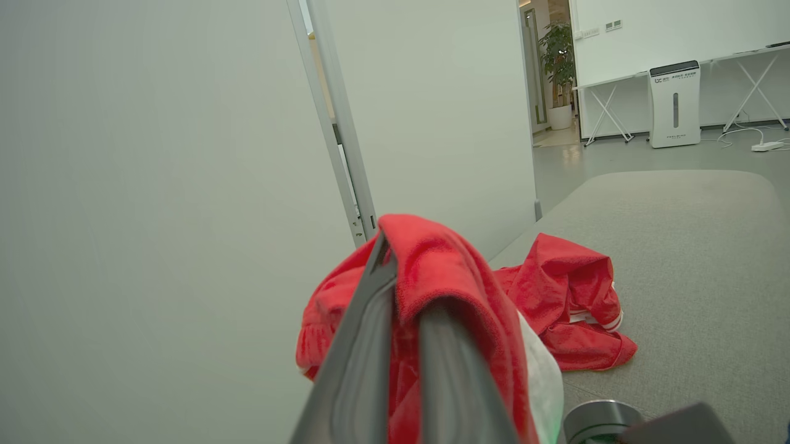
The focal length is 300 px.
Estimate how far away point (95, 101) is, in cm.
42.0
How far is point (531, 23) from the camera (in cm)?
426.8
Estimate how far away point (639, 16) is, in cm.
283.6
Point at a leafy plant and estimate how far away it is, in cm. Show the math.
Position in the image: (558, 39)
Endpoints: (554, 21), (560, 105)
Span in pixels = sqrt((560 - 554)^2 + (105 - 21)^2) = 84 px
Physical span ≈ 116.5 cm
Depth = focal length * physical span / span in pixels = 300 * 116.5 / 84 = 416.1 cm
